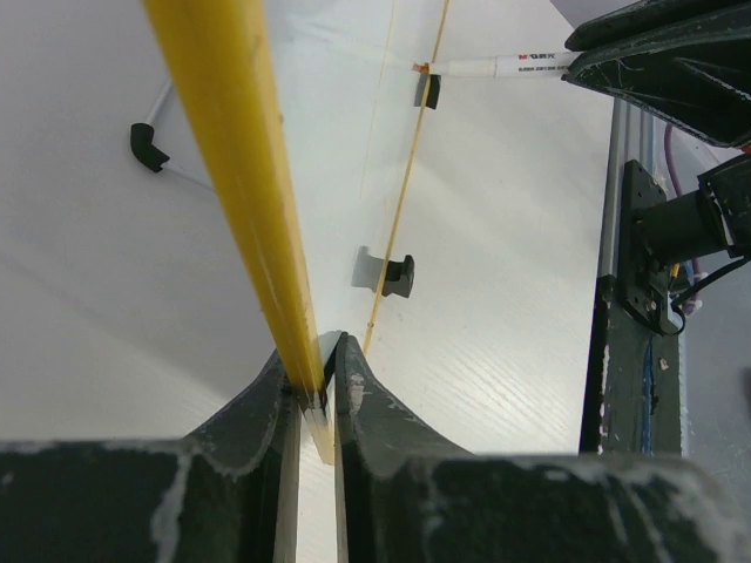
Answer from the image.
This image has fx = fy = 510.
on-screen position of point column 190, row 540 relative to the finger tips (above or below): Below
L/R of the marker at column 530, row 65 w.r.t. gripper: Right
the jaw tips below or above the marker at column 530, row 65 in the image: Below
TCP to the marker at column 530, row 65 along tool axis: 13.7cm
